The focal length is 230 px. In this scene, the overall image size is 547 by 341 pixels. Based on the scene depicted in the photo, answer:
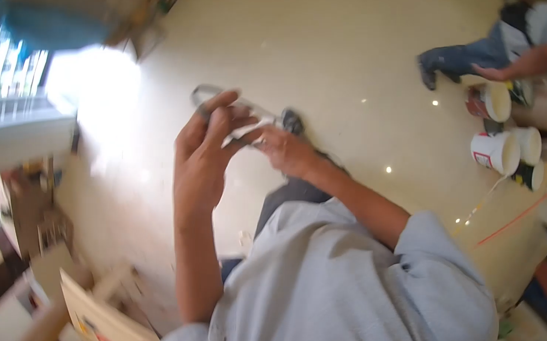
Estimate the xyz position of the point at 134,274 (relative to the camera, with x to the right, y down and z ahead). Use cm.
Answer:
(-130.2, 94.0, 164.9)

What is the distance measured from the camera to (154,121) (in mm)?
1353

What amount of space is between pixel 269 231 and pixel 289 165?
0.693 feet

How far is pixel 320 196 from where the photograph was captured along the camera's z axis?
2.001ft

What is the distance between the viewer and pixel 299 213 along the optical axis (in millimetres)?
545

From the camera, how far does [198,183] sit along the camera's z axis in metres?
0.250

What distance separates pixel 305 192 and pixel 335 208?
118 mm

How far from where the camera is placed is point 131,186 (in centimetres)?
146.4

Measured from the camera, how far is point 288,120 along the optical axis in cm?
127.2

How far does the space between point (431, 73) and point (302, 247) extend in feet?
4.925

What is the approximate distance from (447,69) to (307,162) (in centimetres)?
131.0

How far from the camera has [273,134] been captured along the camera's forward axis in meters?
0.440

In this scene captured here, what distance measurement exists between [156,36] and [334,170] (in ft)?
4.716

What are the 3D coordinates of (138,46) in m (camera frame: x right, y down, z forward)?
(-0.919, -0.830, 1.155)

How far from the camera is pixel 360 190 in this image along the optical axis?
408 millimetres

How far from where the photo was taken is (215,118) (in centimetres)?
26.0

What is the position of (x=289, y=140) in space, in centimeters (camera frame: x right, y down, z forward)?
(3.1, -5.8, 43.2)
